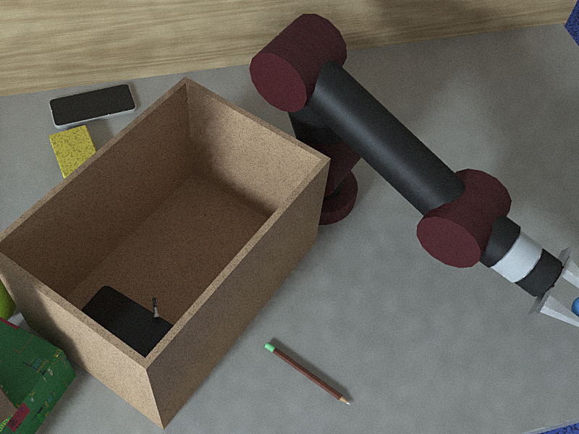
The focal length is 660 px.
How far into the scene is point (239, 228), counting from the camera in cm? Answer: ~109.8 cm.
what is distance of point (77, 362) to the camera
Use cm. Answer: ~94.2 cm.
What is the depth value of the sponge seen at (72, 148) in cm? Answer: ~114.0 cm.
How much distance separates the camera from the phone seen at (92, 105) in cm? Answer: ~122.4 cm.
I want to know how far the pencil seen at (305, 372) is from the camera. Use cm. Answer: ~95.6 cm.
